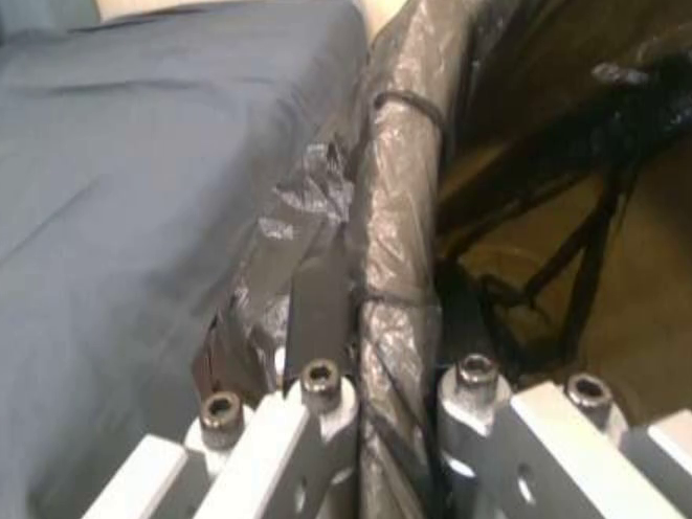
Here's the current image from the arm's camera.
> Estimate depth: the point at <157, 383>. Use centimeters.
About 35.4 cm.
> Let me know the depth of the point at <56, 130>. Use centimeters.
About 58.8 cm.
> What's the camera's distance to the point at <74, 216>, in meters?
About 0.430 m.
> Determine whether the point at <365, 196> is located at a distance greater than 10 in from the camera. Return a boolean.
False
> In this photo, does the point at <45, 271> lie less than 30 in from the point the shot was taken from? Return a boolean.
True
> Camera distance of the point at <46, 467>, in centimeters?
About 28.4 cm.
